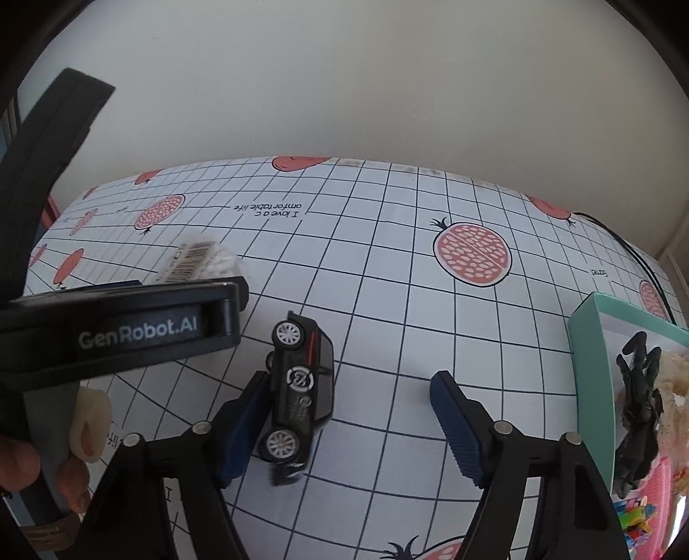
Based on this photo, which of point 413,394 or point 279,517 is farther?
point 413,394

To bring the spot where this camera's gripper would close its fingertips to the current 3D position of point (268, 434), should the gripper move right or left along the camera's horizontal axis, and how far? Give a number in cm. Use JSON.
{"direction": "left", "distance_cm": 3.0}

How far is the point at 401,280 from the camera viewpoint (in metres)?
0.162

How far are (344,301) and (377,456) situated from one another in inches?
3.42

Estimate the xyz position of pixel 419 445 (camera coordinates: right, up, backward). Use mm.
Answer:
(32, -64, -106)

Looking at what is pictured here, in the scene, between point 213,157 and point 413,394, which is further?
point 213,157

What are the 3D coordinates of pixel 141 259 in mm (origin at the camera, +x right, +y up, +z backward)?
(-191, 42, -187)

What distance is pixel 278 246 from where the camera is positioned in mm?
183

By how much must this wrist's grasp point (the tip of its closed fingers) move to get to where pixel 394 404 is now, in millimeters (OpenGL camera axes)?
(20, -11, 11)

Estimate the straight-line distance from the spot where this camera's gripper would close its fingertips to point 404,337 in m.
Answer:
0.035

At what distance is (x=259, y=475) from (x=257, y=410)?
0.040m

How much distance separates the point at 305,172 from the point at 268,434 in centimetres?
24.8

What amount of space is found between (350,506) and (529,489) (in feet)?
0.295

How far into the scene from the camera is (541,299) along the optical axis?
0.494ft

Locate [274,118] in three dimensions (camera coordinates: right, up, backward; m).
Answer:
(-0.108, 0.268, -0.301)

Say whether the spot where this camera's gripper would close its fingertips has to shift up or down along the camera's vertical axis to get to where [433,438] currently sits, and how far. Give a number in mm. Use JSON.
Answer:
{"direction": "down", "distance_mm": 25}

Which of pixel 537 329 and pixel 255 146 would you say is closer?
pixel 537 329

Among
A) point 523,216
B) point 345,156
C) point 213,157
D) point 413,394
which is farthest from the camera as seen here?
point 213,157

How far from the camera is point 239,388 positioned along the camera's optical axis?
0.403ft

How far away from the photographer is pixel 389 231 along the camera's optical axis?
0.620ft

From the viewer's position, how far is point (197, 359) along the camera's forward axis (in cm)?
13.2

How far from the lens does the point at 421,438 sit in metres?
0.107

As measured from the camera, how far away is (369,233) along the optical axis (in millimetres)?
188

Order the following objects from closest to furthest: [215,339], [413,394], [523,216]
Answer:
[215,339]
[413,394]
[523,216]

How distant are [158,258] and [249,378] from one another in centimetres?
15.0

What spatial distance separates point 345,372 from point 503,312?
0.104 meters

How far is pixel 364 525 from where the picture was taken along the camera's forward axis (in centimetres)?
8.4
